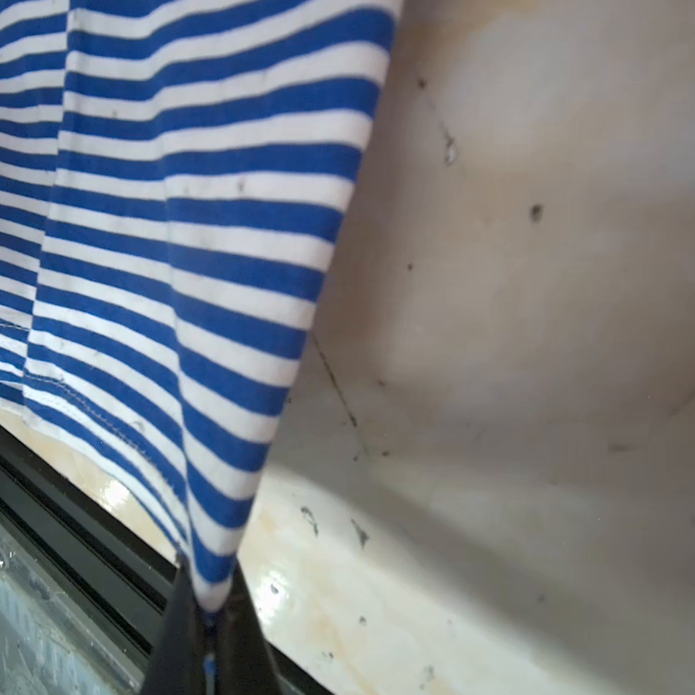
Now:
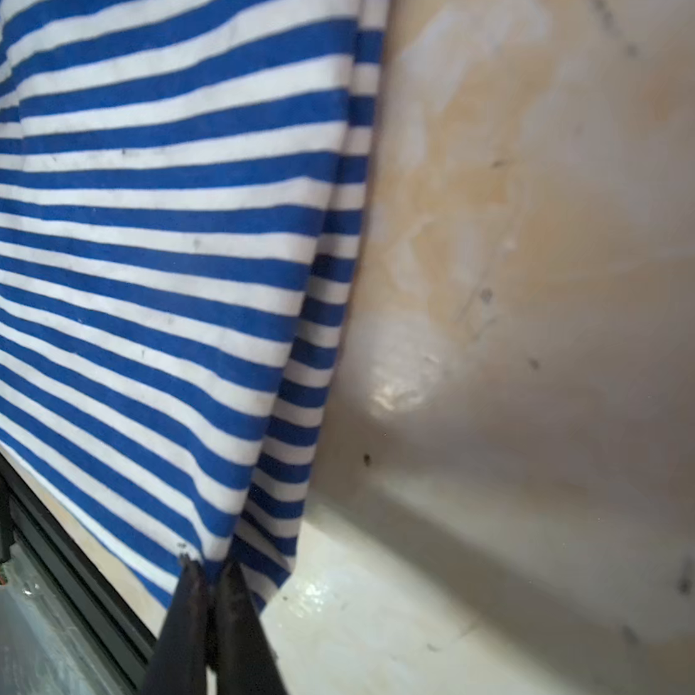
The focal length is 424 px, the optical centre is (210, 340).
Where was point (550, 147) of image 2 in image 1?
out of view
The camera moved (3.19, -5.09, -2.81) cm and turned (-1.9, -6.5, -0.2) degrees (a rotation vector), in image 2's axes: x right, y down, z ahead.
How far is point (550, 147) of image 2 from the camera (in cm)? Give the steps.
Match in image 1: out of view, so can't triangulate
Depth ≈ 6.3 cm
